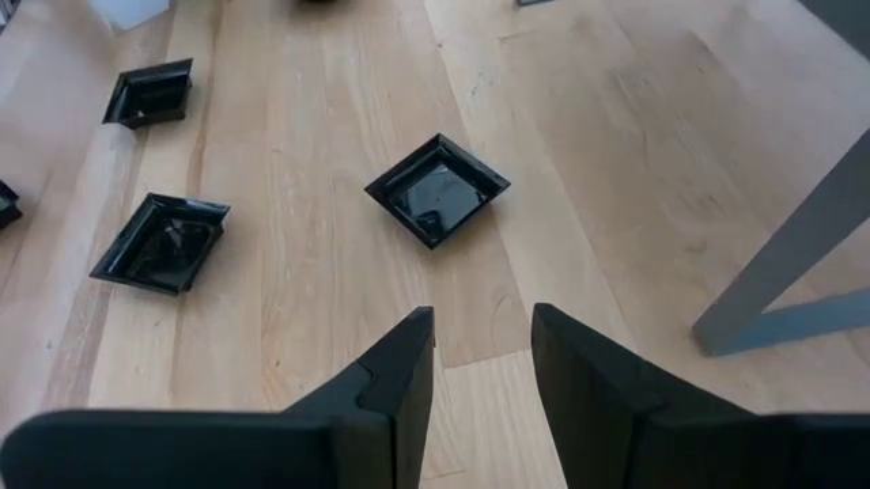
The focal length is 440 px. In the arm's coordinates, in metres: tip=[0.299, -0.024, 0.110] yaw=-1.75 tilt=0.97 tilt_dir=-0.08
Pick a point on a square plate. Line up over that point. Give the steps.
Square plate: at (435, 189)
Spot straight below the gripper: (495, 426)
Gap right in the image ≈ -0.027 m
Gap up in the image ≈ 0.137 m
Image right, in the arm's axes = (cos(yaw), sin(yaw)) = (cos(-1.75), sin(-1.75)) = (-0.178, -0.984)
Image up, in the arm's axes = (-sin(yaw), cos(yaw)) = (0.984, -0.178)
Move = gap right × image right + gap up × image up = -0.027 × (-0.178, -0.984) + 0.137 × (0.984, -0.178) = (0.140, 0.002) m
New position = tip + move = (0.299, -0.024) + (0.140, 0.002) = (0.439, -0.022) m
Length of the move = √(0.140² + 0.002²) = 0.140 m
Lined up before moving (within 0.02 m)? 0.140 ≥ 0.02, so no
